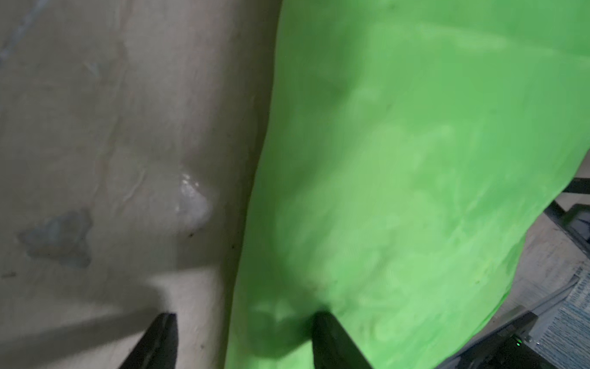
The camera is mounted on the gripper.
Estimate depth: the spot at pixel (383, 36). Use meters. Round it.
It's roughly 0.07 m from the lens.
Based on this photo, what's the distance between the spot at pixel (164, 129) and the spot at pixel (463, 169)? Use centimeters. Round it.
Looks like 9 cm.
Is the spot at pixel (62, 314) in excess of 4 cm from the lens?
yes
